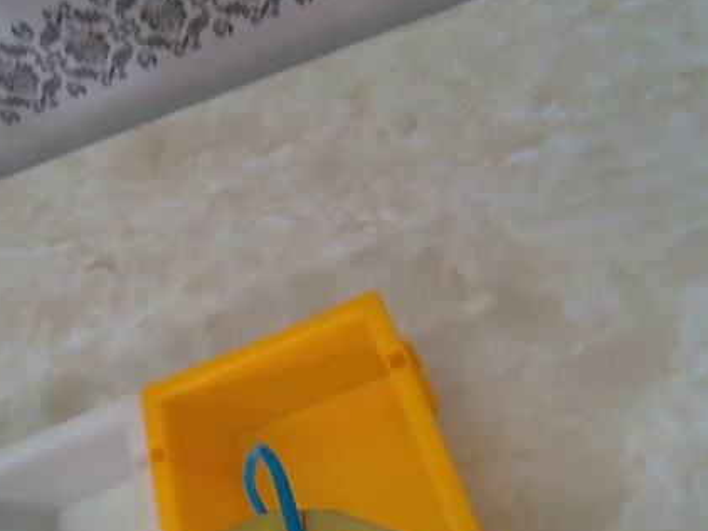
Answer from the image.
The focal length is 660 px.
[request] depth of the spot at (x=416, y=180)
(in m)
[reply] Around 0.402 m.
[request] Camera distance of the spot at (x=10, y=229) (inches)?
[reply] Around 19.3 in.
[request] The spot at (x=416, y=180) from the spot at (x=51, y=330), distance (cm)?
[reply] Around 26.3 cm.
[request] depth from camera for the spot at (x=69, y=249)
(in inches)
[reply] Around 18.2 in.
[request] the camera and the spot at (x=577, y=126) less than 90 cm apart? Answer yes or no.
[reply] Yes.
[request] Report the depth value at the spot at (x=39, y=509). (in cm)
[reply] Around 34.9 cm.
